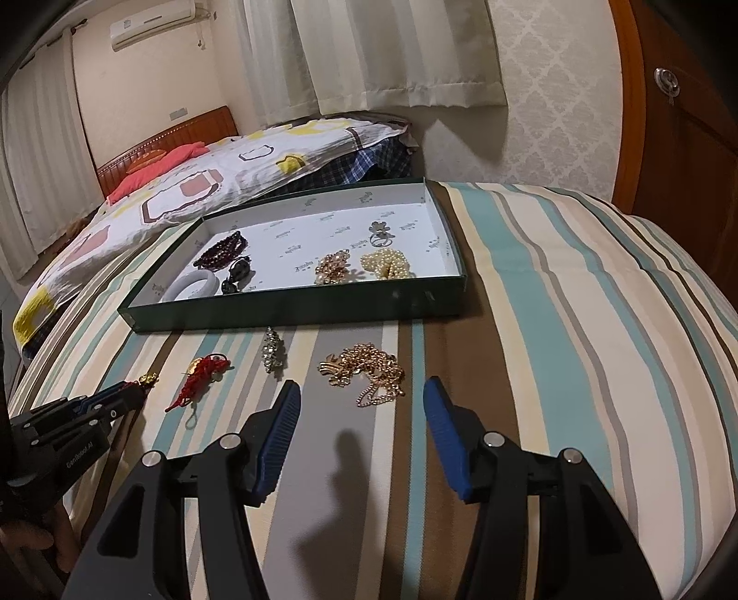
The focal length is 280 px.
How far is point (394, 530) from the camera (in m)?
0.10
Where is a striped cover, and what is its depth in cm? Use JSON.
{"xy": [577, 323], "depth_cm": 16.5}
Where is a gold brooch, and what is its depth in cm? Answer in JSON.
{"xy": [332, 268], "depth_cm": 23.6}
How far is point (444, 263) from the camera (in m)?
0.23
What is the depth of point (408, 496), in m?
0.11
